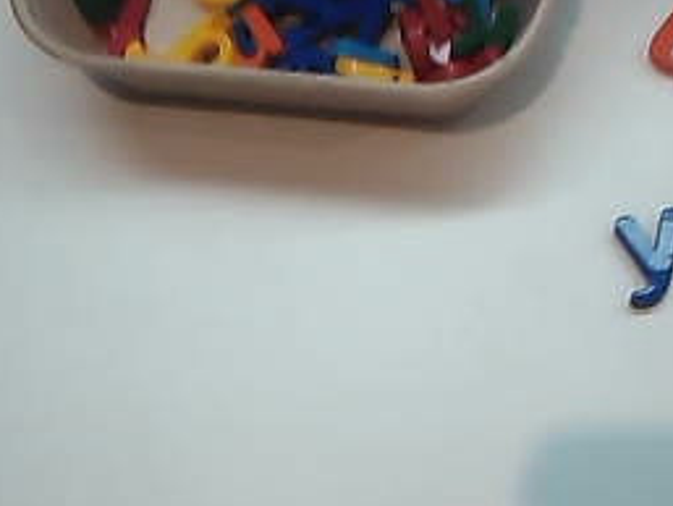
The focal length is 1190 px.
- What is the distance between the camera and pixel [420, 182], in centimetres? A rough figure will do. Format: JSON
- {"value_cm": 43}
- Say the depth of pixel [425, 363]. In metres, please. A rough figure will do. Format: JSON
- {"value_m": 0.40}
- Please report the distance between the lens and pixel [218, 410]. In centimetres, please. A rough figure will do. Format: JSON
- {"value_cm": 41}
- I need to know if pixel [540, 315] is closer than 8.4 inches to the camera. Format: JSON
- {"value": false}
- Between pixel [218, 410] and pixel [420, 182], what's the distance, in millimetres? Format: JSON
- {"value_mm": 108}
